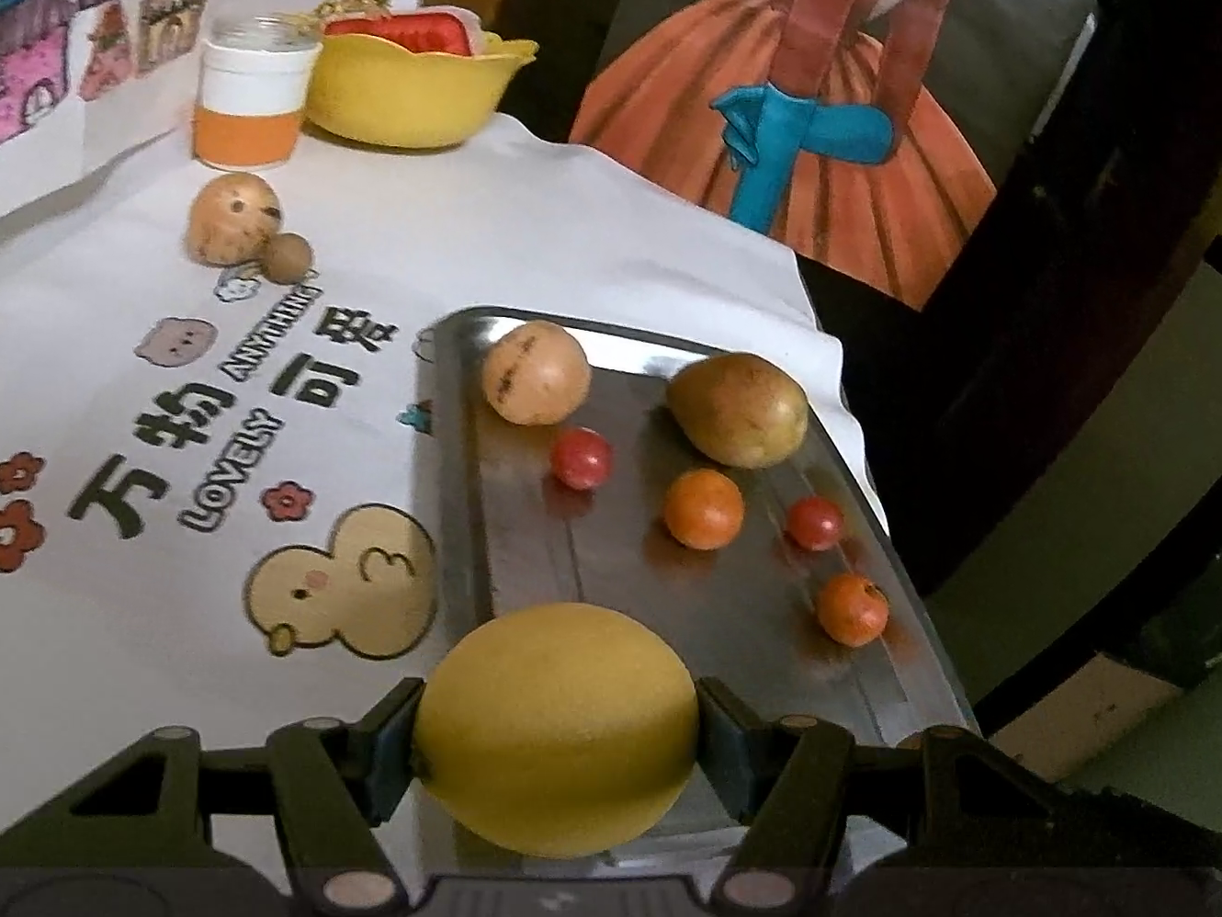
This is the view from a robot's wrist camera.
> Before I do anything, I need to know how wide the large yellow fruit near (x=558, y=730) is. Use m.
0.054 metres
> What depth does the camera see the speckled fruit near (x=231, y=220) at in m?
0.291 metres
> what depth is the white-clothed counter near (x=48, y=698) at
Use m.
0.151 metres
